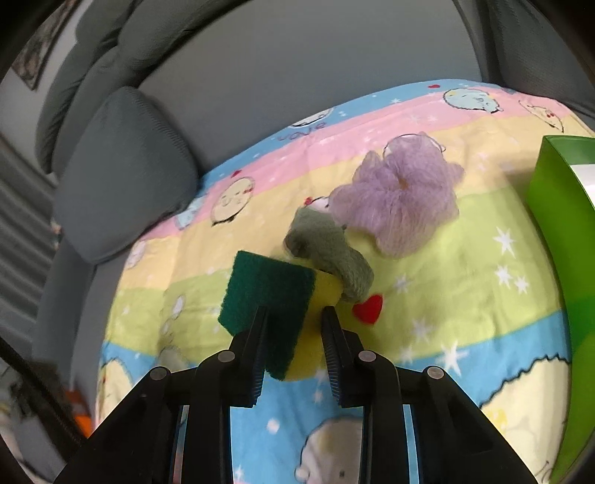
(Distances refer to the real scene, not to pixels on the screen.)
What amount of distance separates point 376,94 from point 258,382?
1.571ft

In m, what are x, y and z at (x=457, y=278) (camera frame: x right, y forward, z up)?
(0.121, 0.141, -0.017)

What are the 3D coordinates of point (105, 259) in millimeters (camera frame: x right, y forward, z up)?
(-629, 565, -14)

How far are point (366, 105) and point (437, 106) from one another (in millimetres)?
134

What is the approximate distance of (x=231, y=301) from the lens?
0.16m

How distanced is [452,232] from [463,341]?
3.48 inches

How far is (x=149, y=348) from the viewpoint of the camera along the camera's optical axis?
0.30 meters

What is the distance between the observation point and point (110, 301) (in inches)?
17.38

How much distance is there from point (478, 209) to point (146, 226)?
0.59m

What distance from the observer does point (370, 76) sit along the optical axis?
1.082ft

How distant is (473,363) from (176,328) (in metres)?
0.33

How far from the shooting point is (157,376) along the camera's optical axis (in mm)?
62

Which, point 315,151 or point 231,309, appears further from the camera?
point 315,151

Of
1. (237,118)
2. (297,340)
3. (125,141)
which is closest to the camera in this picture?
(297,340)

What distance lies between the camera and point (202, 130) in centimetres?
45.1

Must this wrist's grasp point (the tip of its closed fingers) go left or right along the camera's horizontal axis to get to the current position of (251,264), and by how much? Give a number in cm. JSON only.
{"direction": "left", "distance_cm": 3.1}

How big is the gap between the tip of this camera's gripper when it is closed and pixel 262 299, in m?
0.02

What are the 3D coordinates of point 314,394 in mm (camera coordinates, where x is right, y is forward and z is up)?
(15, 157, -109)

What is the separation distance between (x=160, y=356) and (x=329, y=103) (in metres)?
0.54

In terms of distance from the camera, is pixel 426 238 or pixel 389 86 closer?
pixel 426 238

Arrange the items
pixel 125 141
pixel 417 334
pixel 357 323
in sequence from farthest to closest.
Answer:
pixel 125 141
pixel 357 323
pixel 417 334

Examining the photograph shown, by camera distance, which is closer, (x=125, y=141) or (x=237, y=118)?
(x=125, y=141)

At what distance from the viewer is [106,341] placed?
0.32 meters

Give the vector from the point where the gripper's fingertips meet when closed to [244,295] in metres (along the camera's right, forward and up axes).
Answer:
(-0.035, 0.021, 0.010)

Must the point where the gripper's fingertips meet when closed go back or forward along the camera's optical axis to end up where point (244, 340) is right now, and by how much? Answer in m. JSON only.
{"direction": "back", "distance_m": 0.038}

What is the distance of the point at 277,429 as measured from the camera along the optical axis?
0.502ft

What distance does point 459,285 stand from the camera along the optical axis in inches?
5.42
